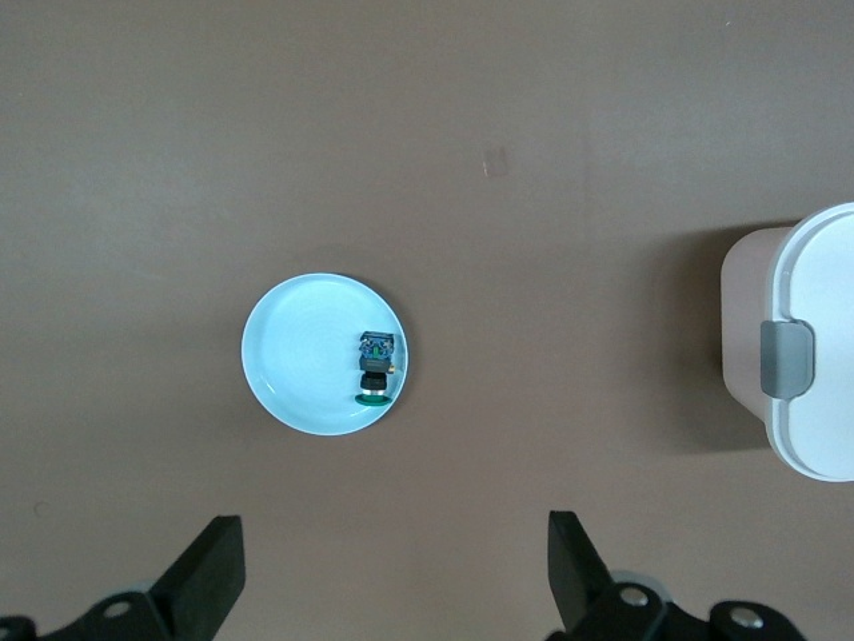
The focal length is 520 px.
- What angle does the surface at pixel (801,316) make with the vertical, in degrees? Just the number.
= 83
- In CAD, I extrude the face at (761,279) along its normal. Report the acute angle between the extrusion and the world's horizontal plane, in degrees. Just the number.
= 15
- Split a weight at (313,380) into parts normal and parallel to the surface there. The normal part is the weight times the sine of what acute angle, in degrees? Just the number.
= 87
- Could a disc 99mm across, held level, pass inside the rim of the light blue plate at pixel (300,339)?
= yes
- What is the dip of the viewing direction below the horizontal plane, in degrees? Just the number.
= 80
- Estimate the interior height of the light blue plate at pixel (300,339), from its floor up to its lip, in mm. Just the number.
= 14
